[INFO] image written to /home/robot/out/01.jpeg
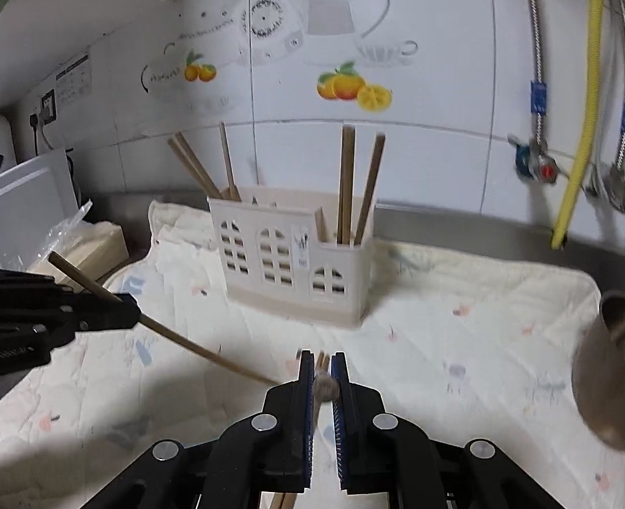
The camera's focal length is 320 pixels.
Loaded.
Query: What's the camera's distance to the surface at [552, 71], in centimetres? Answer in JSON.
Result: {"answer_cm": 26.3}
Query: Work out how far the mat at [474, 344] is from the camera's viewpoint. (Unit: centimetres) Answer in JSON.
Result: {"answer_cm": 32.6}
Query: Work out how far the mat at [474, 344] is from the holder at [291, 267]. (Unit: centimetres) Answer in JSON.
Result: {"answer_cm": 23.2}
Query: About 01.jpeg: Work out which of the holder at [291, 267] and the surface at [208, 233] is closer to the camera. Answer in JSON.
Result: {"answer": "holder at [291, 267]"}
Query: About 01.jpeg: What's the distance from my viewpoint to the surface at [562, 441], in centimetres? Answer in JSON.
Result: {"answer_cm": 19.0}
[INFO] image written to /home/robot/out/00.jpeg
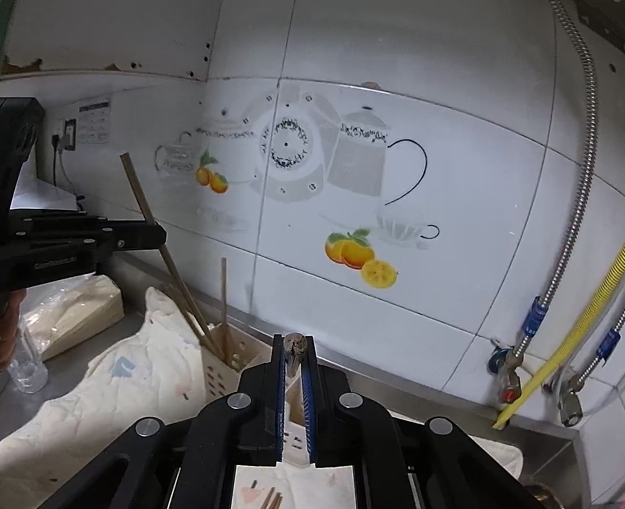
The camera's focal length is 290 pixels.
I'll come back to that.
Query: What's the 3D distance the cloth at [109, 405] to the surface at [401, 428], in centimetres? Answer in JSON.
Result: {"answer_cm": 47.3}
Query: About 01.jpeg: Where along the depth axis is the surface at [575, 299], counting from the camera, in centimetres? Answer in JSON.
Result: {"answer_cm": 33.1}
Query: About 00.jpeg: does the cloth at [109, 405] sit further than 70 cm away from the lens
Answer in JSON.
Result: {"answer": false}
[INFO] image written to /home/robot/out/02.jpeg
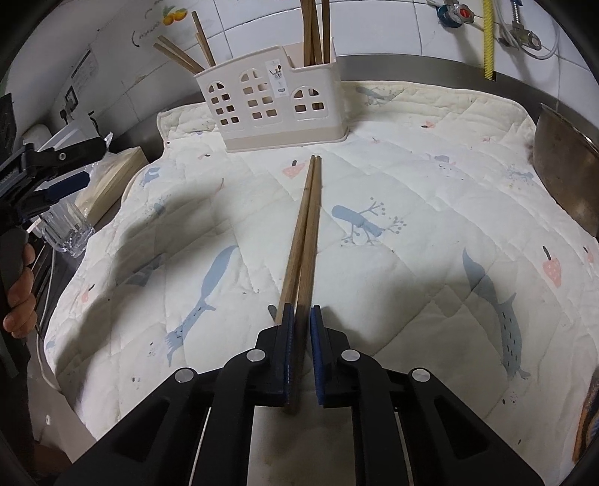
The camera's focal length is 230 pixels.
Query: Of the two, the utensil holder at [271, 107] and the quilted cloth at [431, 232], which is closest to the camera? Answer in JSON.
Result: {"answer": "quilted cloth"}
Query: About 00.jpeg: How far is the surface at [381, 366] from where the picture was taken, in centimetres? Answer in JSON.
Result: {"answer_cm": 40.5}
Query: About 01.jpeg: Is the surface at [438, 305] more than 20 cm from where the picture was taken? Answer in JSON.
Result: {"answer": true}
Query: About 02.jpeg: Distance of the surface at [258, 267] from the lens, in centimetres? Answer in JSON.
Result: {"answer_cm": 16.2}
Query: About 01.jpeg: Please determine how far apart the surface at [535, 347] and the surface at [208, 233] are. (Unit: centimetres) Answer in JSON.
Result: {"answer_cm": 49.6}
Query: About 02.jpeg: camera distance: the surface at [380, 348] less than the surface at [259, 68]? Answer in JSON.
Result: {"answer": true}
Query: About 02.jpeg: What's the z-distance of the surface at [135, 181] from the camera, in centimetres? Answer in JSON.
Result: {"answer_cm": 34.8}
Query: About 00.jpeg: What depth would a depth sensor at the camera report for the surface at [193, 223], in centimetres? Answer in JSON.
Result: {"answer_cm": 45.5}
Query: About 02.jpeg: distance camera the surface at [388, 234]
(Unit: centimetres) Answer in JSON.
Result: {"answer_cm": 15.6}
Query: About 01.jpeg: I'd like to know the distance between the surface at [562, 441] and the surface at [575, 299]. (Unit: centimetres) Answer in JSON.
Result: {"answer_cm": 22.6}
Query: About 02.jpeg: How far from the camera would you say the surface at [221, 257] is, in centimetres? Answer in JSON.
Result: {"answer_cm": 17.8}
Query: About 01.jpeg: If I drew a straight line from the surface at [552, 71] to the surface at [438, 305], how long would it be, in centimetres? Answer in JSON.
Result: {"answer_cm": 35.7}
